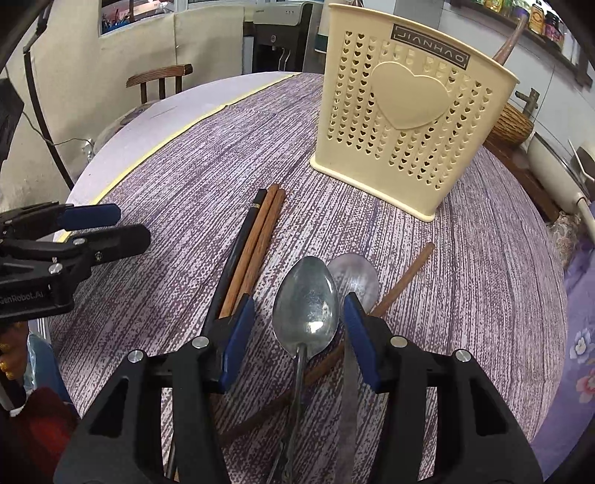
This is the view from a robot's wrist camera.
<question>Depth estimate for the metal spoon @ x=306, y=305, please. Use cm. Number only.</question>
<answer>11.9</answer>
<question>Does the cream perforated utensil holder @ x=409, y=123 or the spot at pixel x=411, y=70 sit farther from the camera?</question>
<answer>cream perforated utensil holder @ x=409, y=123</answer>
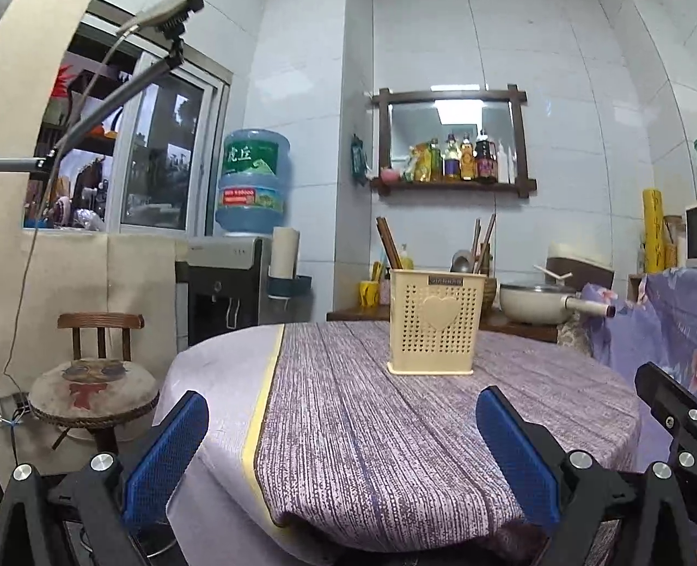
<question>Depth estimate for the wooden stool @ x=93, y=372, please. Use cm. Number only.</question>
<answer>59.6</answer>
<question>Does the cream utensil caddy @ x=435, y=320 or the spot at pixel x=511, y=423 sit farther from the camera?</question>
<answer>cream utensil caddy @ x=435, y=320</answer>
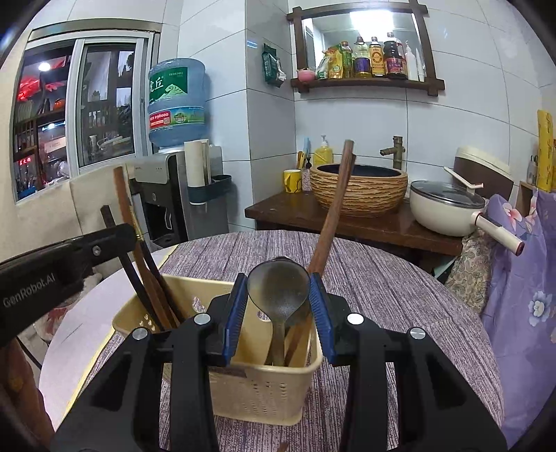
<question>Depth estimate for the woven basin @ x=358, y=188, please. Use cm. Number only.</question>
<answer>61.6</answer>
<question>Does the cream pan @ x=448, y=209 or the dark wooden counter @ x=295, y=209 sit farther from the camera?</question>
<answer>dark wooden counter</answer>
